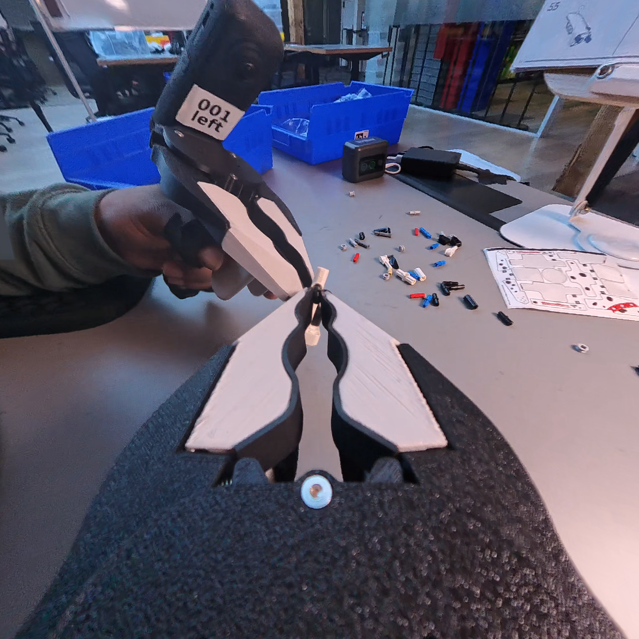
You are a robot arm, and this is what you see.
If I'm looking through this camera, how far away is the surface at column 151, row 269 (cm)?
Roughly 23.3 cm from the viewpoint.

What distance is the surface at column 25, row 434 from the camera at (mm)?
Estimated at 193 mm.

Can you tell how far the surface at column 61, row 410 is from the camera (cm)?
I'd say 20.5 cm.

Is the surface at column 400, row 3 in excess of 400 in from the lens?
no

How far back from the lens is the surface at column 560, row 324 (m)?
Depth: 0.256 m.

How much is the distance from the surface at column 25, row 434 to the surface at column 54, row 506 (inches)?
Estimated: 2.6 in.

